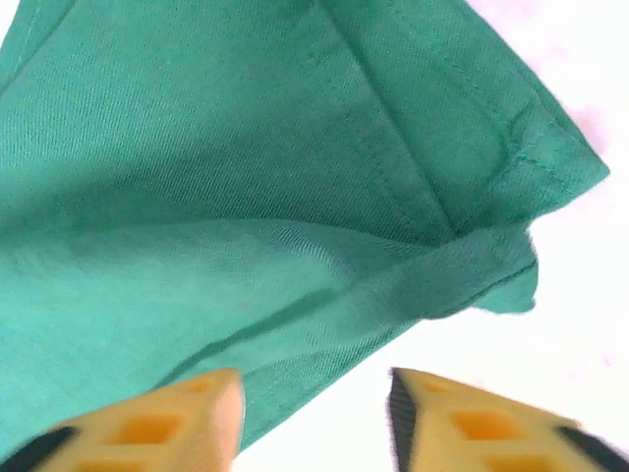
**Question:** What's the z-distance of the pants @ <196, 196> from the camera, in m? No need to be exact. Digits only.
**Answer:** 0.18

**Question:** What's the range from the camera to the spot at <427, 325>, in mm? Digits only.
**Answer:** 170

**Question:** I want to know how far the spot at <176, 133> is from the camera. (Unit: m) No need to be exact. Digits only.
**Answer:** 0.17

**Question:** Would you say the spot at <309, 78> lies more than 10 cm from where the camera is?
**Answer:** yes

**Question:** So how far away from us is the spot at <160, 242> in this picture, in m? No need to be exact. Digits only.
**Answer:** 0.17

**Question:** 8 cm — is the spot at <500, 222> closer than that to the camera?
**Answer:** no

